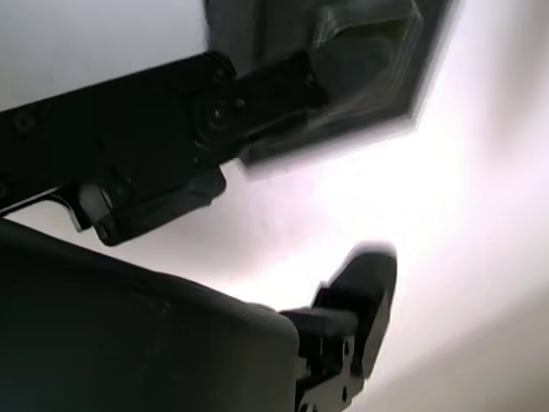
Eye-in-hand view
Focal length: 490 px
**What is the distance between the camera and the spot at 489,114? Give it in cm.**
32.6 cm

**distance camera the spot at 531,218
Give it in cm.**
52.2 cm

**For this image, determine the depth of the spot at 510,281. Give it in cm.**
65.8 cm

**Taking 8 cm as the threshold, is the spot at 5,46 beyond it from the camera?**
Yes

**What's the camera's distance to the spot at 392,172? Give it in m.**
0.314 m

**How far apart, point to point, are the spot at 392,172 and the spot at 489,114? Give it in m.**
0.079 m

